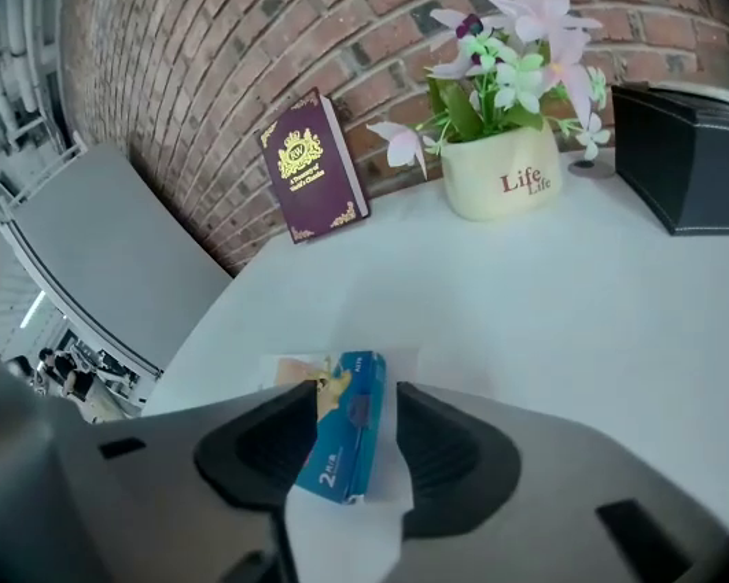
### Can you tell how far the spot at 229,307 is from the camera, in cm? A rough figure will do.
Roughly 40 centimetres

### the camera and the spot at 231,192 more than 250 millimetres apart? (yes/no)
Yes

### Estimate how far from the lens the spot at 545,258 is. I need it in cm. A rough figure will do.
Roughly 14 centimetres

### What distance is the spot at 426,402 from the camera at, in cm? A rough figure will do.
Roughly 8 centimetres

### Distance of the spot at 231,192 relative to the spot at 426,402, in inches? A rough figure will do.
Roughly 27 inches

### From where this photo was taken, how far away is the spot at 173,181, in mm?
Roughly 542 millimetres

